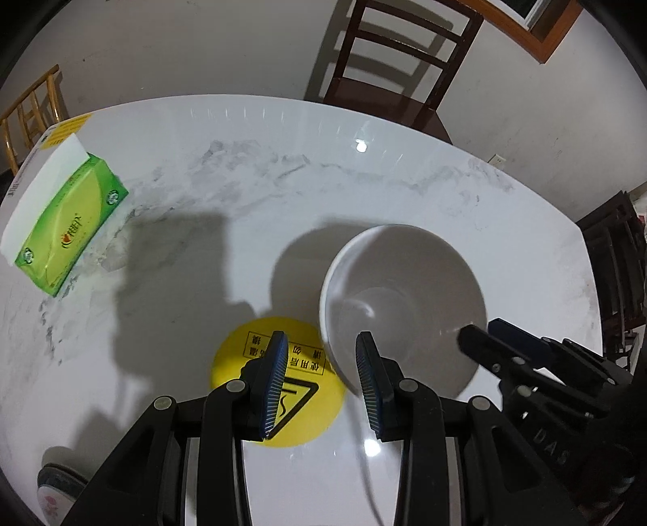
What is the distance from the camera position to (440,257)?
0.515ft

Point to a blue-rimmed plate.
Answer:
(53, 489)

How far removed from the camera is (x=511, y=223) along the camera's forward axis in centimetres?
27.6

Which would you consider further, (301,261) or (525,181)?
(525,181)

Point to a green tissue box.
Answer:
(68,230)

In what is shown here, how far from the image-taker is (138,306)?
0.158m

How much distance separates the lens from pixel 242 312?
17.4cm

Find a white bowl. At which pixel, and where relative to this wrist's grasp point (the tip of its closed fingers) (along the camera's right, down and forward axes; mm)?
[400,300], offset (60, -16, 53)

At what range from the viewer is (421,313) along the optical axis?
0.583 ft

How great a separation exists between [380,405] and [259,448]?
0.126 metres

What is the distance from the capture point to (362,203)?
227 mm

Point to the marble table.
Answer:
(282, 209)

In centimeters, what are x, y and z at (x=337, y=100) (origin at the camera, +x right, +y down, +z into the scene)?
(3.8, -44.0, 51.4)

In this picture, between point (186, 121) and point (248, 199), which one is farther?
point (186, 121)

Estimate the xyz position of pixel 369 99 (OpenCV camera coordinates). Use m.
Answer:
(0.129, -0.477, 0.546)

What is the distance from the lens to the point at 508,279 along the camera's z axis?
0.239 metres

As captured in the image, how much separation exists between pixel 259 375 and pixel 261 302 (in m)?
0.099

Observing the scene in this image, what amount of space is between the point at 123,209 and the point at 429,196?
0.323 meters

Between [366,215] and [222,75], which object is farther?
[222,75]

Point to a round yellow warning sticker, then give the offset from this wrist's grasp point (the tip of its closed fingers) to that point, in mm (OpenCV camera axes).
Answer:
[311,412], offset (-7, 64, 29)

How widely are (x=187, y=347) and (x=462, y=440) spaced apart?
0.175 m

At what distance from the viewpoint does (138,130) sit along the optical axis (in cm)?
21.3
